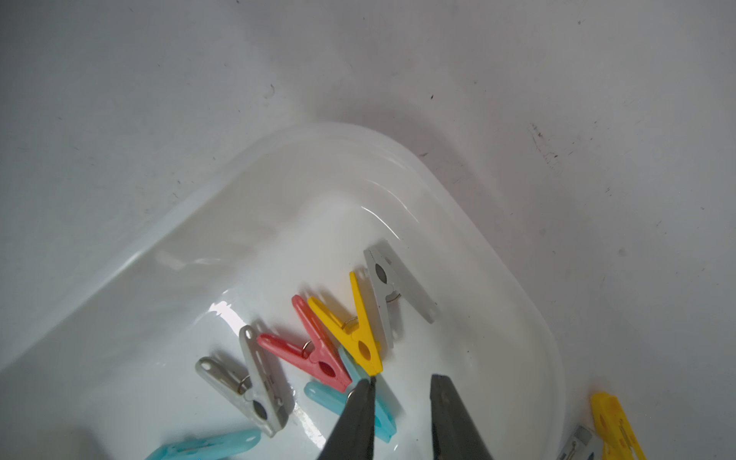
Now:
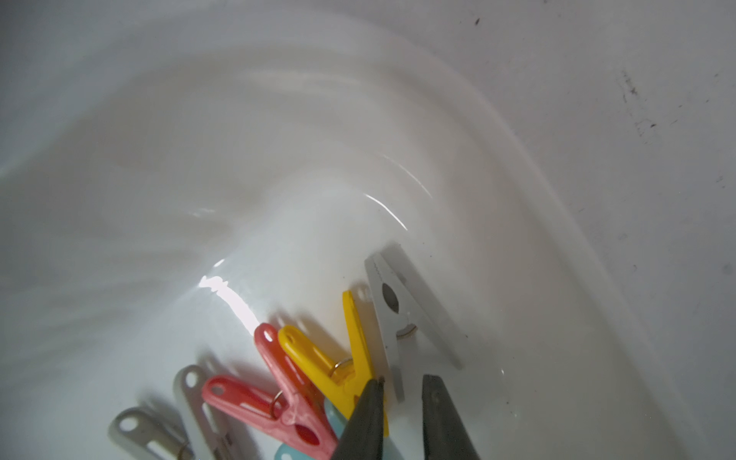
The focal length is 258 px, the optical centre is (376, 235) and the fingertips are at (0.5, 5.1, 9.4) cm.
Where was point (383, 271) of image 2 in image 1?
[376, 256]
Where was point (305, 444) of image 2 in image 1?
[326, 376]
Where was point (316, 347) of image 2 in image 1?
[331, 312]
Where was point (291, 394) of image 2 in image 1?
[316, 340]
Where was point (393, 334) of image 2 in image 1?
[384, 298]
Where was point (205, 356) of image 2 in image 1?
[255, 320]
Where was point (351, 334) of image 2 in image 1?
[354, 298]
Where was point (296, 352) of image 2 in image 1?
[318, 311]
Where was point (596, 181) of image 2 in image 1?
[519, 194]
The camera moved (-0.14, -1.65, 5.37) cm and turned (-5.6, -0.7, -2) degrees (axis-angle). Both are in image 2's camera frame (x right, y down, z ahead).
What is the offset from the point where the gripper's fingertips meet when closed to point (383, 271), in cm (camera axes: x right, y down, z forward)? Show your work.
Same point in image 1: (376, 256)
Lens distortion: small
With the camera's turn undone = (376, 256) rotated by (5.6, 0.7, 2) degrees = (379, 231)
Shift in y = 231 - 271 = -40 px
Pixels from centre = 231 - 235 = -4 px
Depth = (focal length * move down - pixels from centre * move ahead) / shift = (258 * (-1.65) - (-4) * 5.37) / (-40) = (-425.7 - (-21.48)) / (-40) = -404.22 / (-40) = 10.1 cm
Right of the camera = (x - centre x) * depth / focal length = (383 - 376) * 10.1 / 258 = 0.3 cm
Down from the camera = (y - centre y) * depth / focal length = (271 - 235) * 10.1 / 258 = 1.4 cm
From the fingertips = (right, down, depth) - fingertips = (0.3, 1.4, 10.1) - (0.5, 5.1, 9.4) = (-0.2, -3.7, 0.7) cm
Is that point where the fingertips would close? no
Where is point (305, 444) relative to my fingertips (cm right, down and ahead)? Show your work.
Same point in image 1: (326, 376)
Lens distortion: small
With the camera's turn undone = (326, 376) rotated by (5.6, 0.7, 2) degrees = (327, 343)
Shift in y = 343 - 444 = -101 px
Pixels from centre = 343 - 235 = 108 px
Depth = (focal length * move down - pixels from centre * move ahead) / shift = (258 * (-1.65) - 108 * 5.37) / (-101) = (-425.7 - 579.96) / (-101) = -1005.66 / (-101) = 10.0 cm
Right of the camera ~ -2.8 cm
Down from the camera ~ 7.6 cm
From the fingertips = (right, down, depth) - fingertips = (-2.8, 7.6, 10.0) - (0.5, 5.1, 9.4) = (-3.3, 2.5, 0.6) cm
Is that point where the fingertips would close? no
